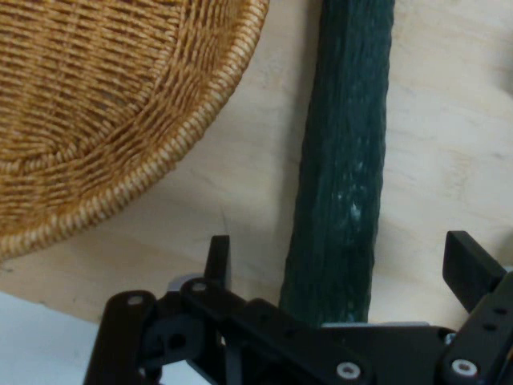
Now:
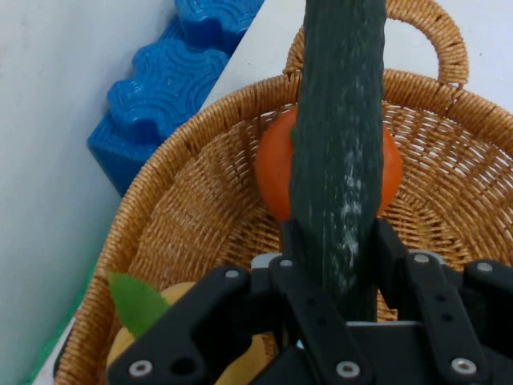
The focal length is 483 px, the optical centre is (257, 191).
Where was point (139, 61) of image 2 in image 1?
out of view
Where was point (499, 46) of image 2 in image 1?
out of view
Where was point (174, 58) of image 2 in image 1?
out of view
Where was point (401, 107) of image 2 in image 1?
out of view
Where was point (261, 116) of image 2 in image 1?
out of view
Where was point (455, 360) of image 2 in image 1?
on the gripper
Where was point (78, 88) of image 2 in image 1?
out of view
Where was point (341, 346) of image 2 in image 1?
on the gripper
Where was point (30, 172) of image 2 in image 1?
out of view
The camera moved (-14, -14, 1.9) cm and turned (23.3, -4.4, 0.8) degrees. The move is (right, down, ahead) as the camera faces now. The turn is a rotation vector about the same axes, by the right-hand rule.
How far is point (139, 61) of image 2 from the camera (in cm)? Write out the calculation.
Match in image 1: out of view, so can't triangulate
Depth ≈ 73.6 cm
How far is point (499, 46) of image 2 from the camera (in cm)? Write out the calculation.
Match in image 1: out of view, so can't triangulate
Depth ≈ 43.4 cm
